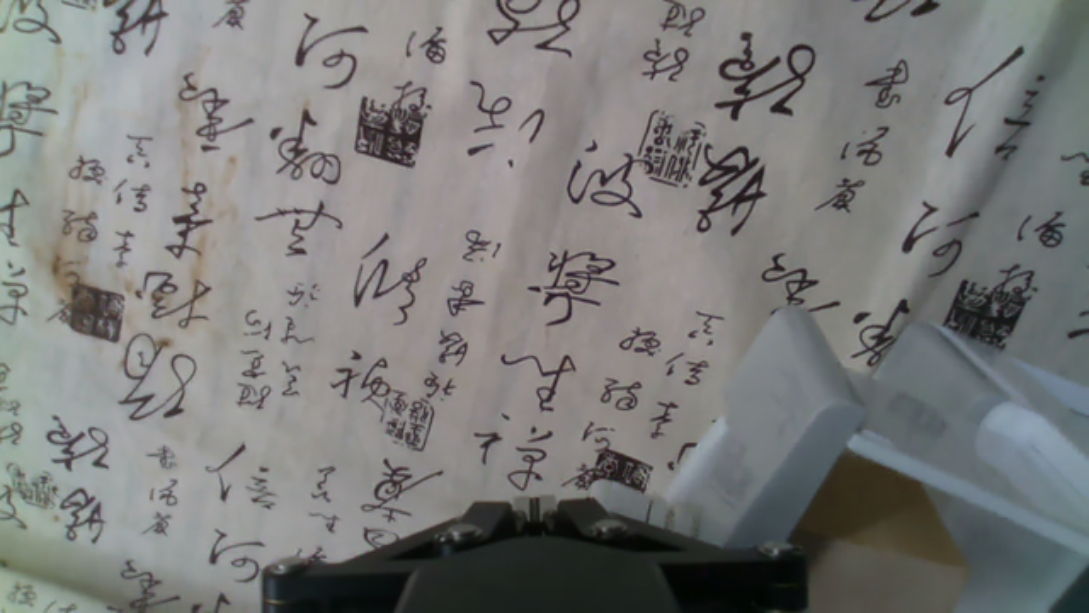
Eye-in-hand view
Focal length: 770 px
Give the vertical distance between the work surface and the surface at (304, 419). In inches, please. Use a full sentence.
Relative to the work surface, the height of the surface at (304, 419) is 0.0 inches.
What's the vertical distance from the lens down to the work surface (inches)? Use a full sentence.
The camera is 14.7 inches above the work surface.
